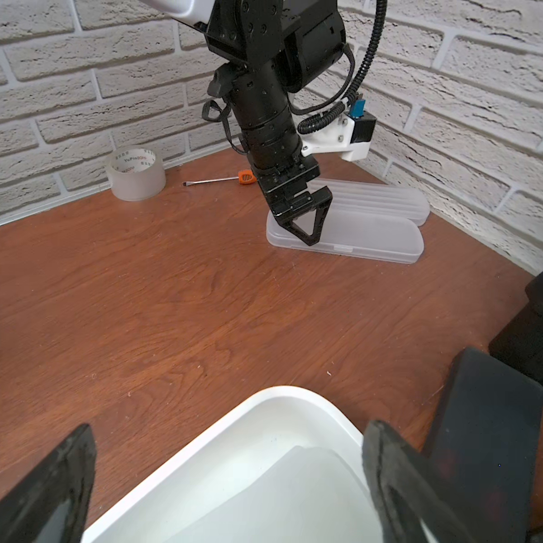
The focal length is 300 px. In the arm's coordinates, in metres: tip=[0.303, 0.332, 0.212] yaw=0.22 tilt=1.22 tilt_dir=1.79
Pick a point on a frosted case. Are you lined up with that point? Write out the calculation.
Frosted case: at (283, 498)
Spot straight below the gripper: (229, 515)
Gap right in the picture ~ 0.039 m
Gap up in the picture ~ 0.010 m
Picture right, in the arm's axes = (cos(yaw), sin(yaw)) = (cos(0.22), sin(0.22)) = (0.976, 0.218)
Picture up, in the arm's axes = (-sin(yaw), cos(yaw)) = (-0.218, 0.976)
Move = gap right * picture right + gap up * picture up = 0.039 * (0.976, 0.218) + 0.010 * (-0.218, 0.976) = (0.036, 0.018) m
Goal = tip + move = (0.303, 0.332) + (0.036, 0.018) = (0.339, 0.350) m
Distance to move = sqrt(0.036**2 + 0.018**2) = 0.040 m
Lined up (within 0.02 m)? 0.040 >= 0.02, so no
